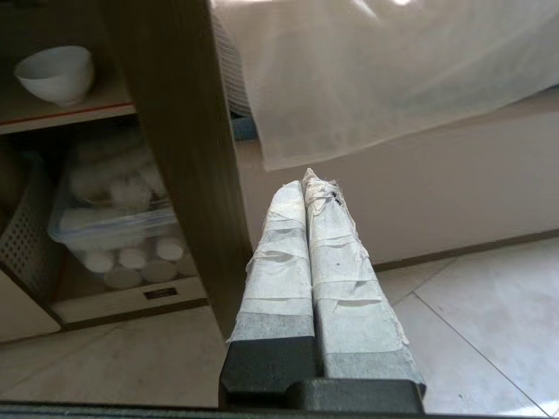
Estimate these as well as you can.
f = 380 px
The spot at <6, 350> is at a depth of 865 mm.
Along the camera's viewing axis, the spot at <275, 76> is 581 mm out.
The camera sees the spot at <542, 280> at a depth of 920 mm.
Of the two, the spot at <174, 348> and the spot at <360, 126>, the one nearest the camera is the spot at <360, 126>.
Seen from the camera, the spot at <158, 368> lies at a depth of 817 mm.
